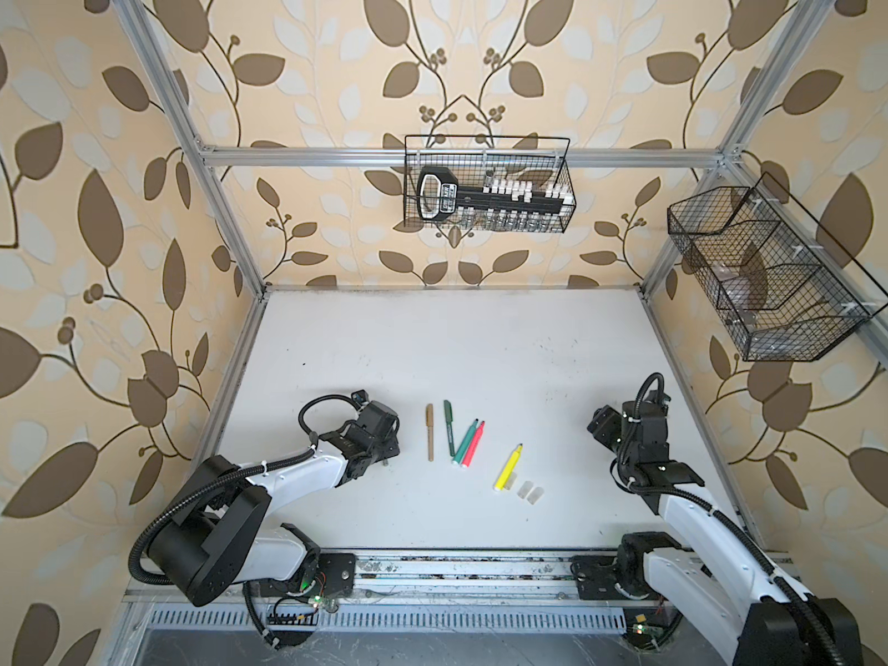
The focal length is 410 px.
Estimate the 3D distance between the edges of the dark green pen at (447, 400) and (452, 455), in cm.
12.8
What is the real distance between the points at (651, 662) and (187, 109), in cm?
136.3
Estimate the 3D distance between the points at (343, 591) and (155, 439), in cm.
47.4
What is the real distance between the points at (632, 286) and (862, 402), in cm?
65.2
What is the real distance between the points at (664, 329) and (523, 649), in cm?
90.0
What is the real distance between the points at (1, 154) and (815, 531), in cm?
138.6
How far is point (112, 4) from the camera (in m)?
0.710
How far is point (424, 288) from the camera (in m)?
1.262
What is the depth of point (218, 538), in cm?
42.9
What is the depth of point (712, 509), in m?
0.527
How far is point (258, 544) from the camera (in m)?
0.532
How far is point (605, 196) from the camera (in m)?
1.023
